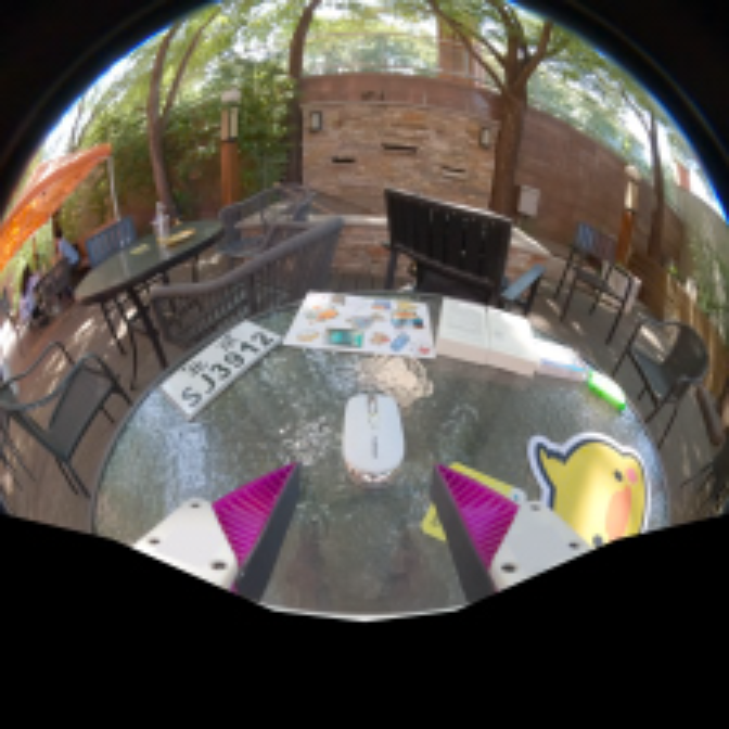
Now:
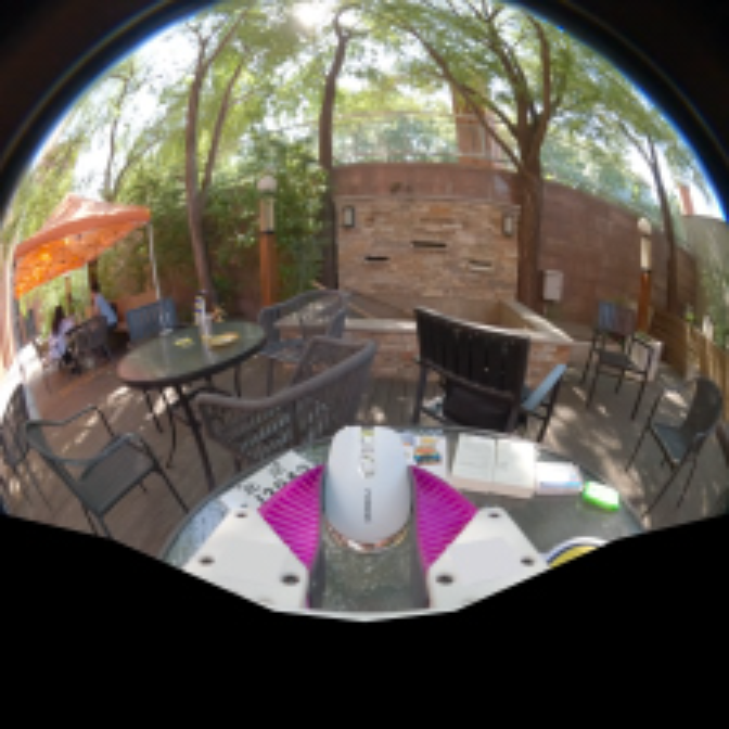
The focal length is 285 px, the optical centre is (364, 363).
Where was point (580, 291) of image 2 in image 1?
[557, 212]
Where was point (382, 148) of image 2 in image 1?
[356, 64]
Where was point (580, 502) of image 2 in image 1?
[585, 392]
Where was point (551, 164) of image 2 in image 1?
[538, 98]
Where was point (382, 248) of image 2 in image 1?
[349, 150]
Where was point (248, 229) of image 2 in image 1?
[210, 141]
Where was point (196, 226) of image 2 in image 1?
[157, 147]
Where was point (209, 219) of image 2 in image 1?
[170, 139]
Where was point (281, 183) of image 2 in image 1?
[246, 94]
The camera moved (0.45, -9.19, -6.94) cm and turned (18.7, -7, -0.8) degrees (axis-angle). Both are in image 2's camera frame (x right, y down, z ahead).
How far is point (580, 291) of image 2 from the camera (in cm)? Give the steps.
Same point in image 1: (557, 212)
Lens distortion: too large to triangulate
Depth by eye ≈ 346.5 cm
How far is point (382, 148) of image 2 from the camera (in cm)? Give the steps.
Same point in image 1: (356, 64)
Lens distortion: too large to triangulate
Depth by eye ≈ 333.0 cm
